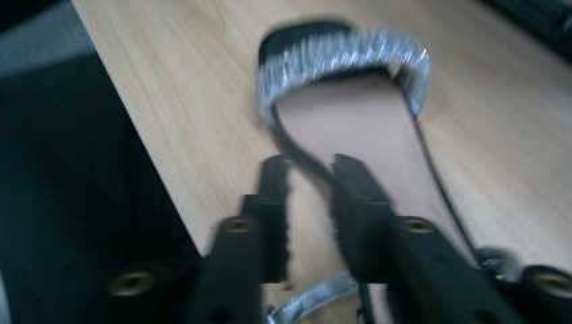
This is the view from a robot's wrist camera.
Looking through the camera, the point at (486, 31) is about 0.208m away.
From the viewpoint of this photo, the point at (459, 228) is 0.153m away.
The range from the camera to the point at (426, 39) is 0.211m.
